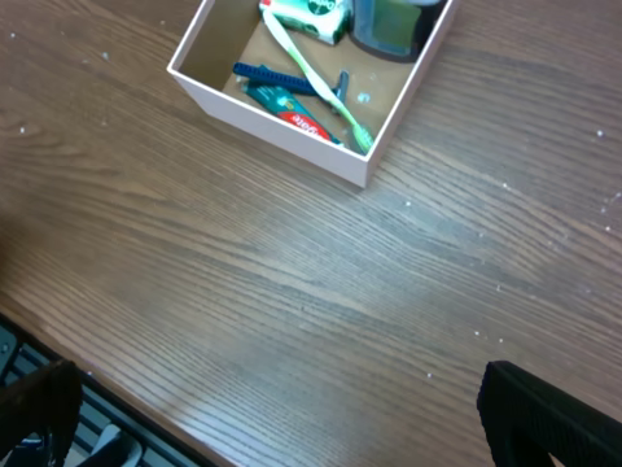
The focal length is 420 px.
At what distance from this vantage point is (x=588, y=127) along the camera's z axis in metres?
0.404

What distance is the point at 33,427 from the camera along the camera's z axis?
75mm

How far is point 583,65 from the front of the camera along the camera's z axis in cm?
41.0

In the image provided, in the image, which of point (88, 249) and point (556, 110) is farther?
point (88, 249)

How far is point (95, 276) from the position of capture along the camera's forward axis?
0.437m

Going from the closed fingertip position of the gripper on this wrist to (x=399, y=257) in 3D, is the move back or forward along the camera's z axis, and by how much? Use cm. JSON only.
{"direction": "forward", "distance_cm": 31.4}

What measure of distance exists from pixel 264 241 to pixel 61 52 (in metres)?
0.339

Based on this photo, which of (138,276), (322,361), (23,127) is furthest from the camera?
(23,127)

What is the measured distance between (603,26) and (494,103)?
11.9 centimetres

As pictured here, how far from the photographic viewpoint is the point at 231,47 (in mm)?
416

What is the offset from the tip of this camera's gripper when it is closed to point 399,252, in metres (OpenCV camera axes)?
(0.092, -0.017, 0.314)

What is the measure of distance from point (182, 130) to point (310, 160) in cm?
14.8

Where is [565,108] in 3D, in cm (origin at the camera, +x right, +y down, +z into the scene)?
(23.5, -11.6, 40.8)

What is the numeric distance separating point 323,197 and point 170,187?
164 mm

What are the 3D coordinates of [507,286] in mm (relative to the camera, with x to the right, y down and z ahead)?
(176, 47, 396)

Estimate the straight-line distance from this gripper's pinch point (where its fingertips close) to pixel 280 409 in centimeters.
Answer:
33.8

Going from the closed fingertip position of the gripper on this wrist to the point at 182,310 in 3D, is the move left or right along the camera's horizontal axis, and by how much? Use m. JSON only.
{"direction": "left", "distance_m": 0.124}

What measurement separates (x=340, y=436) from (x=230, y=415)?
0.108 m

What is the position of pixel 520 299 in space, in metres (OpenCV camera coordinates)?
(0.187, 0.059, 0.394)

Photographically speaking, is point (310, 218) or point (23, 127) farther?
point (23, 127)

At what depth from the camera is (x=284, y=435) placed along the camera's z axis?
401 millimetres

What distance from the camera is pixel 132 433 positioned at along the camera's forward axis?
400 millimetres

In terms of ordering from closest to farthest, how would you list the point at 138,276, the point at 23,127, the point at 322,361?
the point at 322,361 < the point at 138,276 < the point at 23,127

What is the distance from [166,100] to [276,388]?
325 millimetres

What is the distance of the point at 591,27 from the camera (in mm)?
414

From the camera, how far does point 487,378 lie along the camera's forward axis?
0.315 feet
